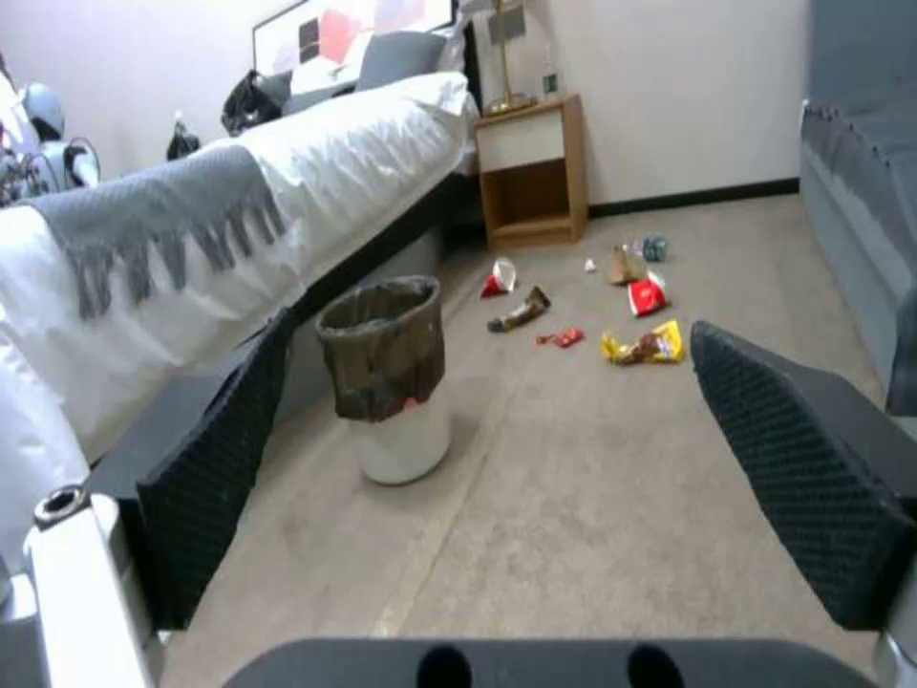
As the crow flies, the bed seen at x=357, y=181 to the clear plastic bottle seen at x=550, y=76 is one hundred one centimetres.
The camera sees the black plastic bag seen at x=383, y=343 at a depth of eighty-two centimetres.
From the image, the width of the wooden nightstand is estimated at forty-four centimetres.
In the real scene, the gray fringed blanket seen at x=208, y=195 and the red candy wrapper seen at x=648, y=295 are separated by one hundred ten centimetres, point to point.
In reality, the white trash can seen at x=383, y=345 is twenty centimetres wide.
